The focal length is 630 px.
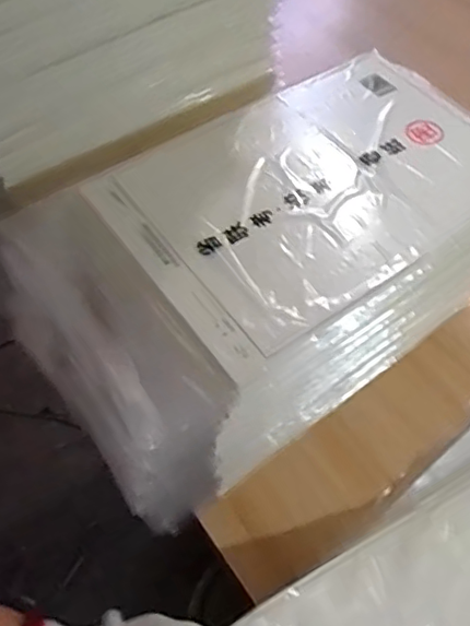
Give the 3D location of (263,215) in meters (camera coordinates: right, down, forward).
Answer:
(0.027, -0.091, 0.582)

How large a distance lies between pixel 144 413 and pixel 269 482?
9.74 inches

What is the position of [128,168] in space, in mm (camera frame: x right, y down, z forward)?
(-106, -144, 630)

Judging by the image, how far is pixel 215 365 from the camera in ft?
1.628

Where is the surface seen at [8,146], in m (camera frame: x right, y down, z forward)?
(-0.246, -0.181, 0.692)

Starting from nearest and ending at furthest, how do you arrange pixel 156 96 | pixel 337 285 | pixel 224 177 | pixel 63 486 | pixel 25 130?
pixel 337 285 < pixel 224 177 < pixel 25 130 < pixel 156 96 < pixel 63 486

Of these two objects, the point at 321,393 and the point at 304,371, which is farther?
the point at 321,393

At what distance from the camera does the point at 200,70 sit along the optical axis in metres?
0.786

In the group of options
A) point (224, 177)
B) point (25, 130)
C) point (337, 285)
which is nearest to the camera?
point (337, 285)

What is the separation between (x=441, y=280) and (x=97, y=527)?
1142 millimetres

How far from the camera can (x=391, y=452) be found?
692mm

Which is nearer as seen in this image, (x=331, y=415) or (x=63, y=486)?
(x=331, y=415)

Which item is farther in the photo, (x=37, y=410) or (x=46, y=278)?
(x=37, y=410)

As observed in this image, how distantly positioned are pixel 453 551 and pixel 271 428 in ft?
0.680

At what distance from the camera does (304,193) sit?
59.6 centimetres

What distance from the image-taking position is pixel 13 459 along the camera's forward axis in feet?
5.188

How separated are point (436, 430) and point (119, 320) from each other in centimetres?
38.7

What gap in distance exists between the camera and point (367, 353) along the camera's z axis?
652 mm

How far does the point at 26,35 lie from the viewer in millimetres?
614

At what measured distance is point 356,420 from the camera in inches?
27.52

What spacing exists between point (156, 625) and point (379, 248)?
346mm

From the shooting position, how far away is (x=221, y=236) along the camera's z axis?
56.8 cm

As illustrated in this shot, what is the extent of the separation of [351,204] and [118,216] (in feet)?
0.696
